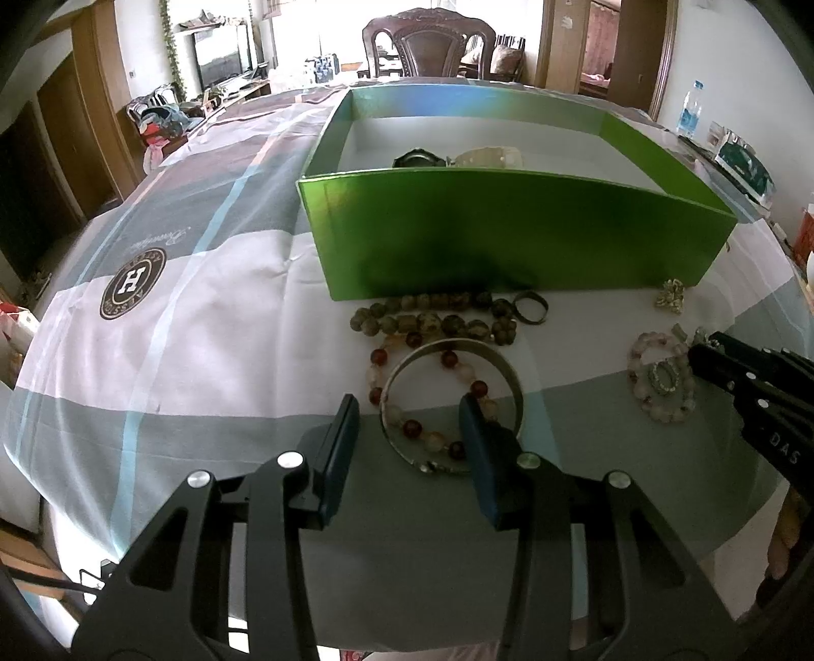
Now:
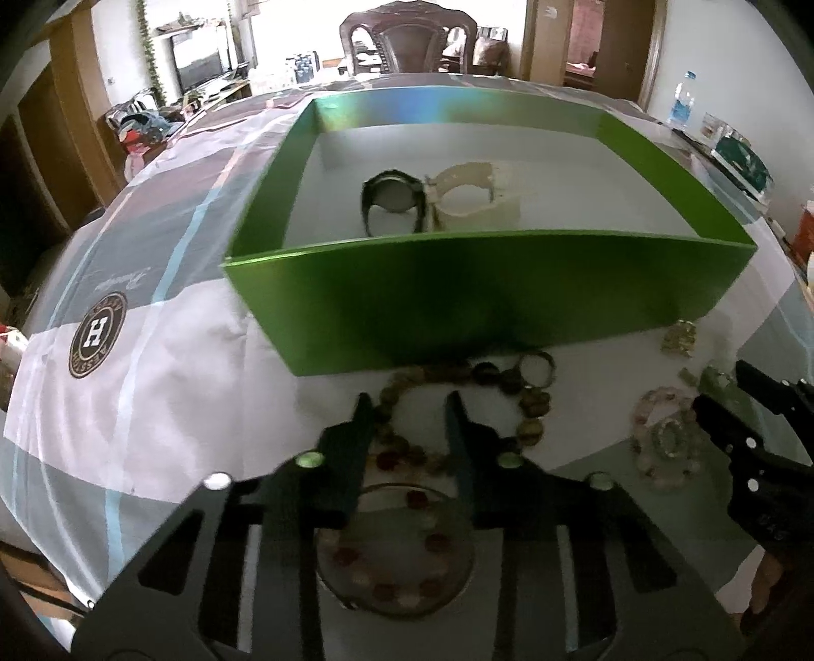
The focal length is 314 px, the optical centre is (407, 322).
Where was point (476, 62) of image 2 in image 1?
[493, 70]
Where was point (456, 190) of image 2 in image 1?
hidden
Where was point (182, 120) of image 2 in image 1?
[202, 116]
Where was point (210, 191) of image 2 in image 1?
[248, 168]
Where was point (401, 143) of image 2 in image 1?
[425, 133]
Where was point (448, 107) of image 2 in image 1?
[468, 103]
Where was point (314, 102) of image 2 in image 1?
[351, 93]
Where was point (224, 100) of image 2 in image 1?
[244, 99]
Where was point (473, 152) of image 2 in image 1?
[487, 144]
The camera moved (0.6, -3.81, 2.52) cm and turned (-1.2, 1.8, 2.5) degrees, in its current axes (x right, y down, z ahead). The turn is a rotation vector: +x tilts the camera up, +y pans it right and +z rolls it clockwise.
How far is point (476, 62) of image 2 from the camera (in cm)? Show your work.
Match in image 1: (493, 70)
Lens distortion: too large to triangulate
Estimated depth ≈ 191.4 cm
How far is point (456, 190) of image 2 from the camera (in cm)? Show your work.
Match in image 1: hidden, so can't triangulate
Estimated depth ≈ 22.1 cm
